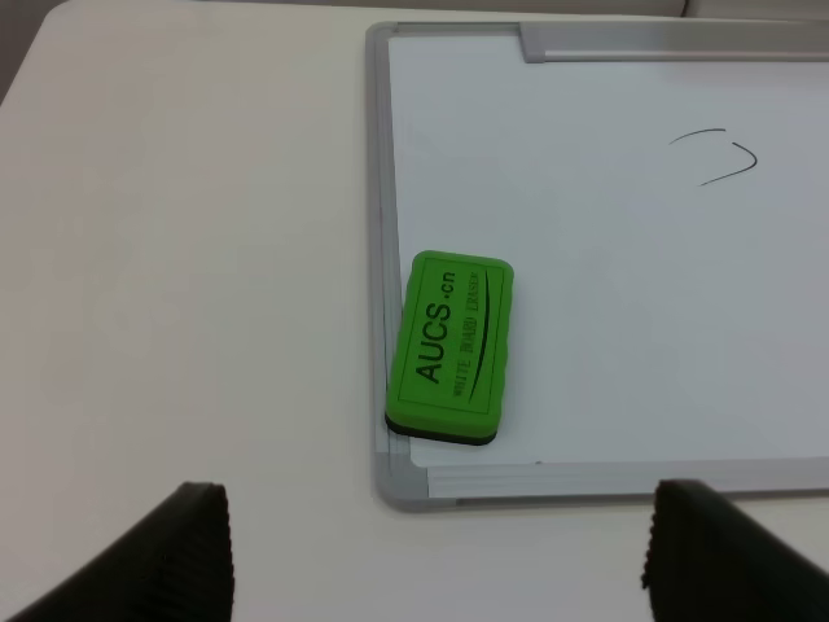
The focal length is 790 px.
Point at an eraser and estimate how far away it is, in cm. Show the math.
Position in the image: (450, 347)
Opposite edges: (398, 340), (506, 354)
Size in pixels = sqrt((506 - 398)^2 + (354 - 340)^2) = 109 px
Physical size: about 5.6 cm
Depth = focal length * physical size / size in pixels = 790 * 5.6 / 109 = 40.6 cm
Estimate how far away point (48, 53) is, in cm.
56.8
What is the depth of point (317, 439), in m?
0.40
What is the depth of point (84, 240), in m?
0.47
